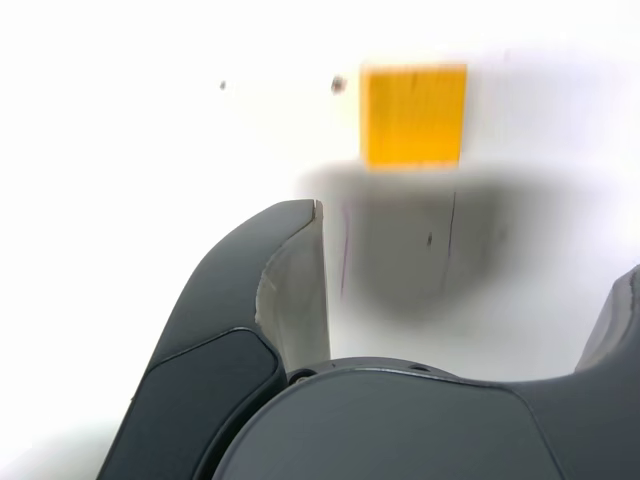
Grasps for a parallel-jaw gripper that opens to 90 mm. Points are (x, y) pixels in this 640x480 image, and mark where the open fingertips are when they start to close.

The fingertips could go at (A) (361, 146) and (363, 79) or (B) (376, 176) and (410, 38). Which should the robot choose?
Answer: B

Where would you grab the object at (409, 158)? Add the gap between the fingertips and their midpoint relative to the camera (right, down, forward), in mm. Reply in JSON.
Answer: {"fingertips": [[335, 113], [465, 111]], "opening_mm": 65, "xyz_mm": [41, -64, 194]}

